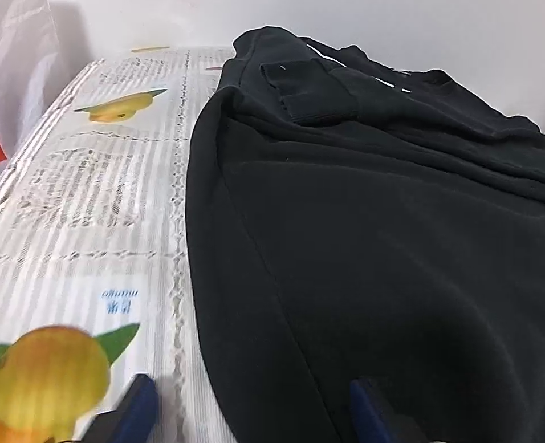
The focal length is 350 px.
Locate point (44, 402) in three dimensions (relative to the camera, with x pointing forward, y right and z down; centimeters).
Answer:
(10.0, -8.8, 6.6)

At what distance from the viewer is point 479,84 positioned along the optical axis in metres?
0.607

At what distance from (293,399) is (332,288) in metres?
0.054

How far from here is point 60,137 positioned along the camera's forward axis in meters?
0.249

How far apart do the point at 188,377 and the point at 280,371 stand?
36 mm

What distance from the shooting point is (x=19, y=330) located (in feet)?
0.395

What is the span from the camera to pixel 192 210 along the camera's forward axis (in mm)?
178

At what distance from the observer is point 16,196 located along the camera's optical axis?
188mm

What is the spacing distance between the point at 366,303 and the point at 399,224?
0.063 meters

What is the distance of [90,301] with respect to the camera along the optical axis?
14.0cm

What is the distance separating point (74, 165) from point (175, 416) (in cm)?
18.9

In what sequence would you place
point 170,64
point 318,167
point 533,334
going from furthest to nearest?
1. point 170,64
2. point 318,167
3. point 533,334

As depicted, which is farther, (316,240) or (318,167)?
(318,167)

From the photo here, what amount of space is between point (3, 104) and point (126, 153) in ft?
0.984

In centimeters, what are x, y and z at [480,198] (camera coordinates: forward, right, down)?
(24.2, 16.4, -2.5)

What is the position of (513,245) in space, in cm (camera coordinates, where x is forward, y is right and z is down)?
(20.5, 17.1, 0.9)

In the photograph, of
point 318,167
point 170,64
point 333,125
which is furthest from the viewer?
point 170,64

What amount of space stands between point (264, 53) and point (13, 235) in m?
0.302

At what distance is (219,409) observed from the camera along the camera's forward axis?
114 mm

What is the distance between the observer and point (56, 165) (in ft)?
0.710

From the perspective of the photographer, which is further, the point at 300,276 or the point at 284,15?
the point at 284,15

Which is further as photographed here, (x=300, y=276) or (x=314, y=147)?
(x=314, y=147)

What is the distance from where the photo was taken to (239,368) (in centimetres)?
12.2
